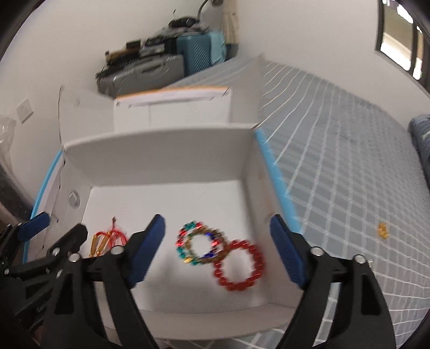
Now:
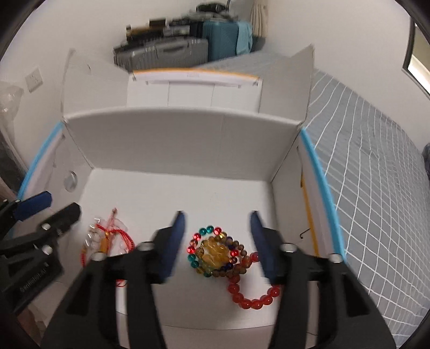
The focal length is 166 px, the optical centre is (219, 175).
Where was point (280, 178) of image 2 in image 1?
[249, 175]
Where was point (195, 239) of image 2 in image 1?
[181, 234]
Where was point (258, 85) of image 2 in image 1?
[228, 94]
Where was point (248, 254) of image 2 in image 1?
[230, 241]
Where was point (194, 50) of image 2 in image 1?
[171, 67]
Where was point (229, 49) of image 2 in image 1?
[204, 61]
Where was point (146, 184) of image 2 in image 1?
[138, 195]
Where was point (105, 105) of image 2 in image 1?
[96, 131]
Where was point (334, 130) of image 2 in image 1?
[309, 123]
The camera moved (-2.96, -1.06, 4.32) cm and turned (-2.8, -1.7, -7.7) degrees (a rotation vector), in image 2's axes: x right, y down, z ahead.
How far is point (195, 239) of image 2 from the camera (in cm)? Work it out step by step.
Match in image 1: (181, 234)
Lens distortion: too large to triangulate
Depth by eye ≈ 19.5 cm
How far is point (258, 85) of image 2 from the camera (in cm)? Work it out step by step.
Match in image 1: (228, 94)
Lens distortion: too large to triangulate
Depth by eye ≈ 36.0 cm
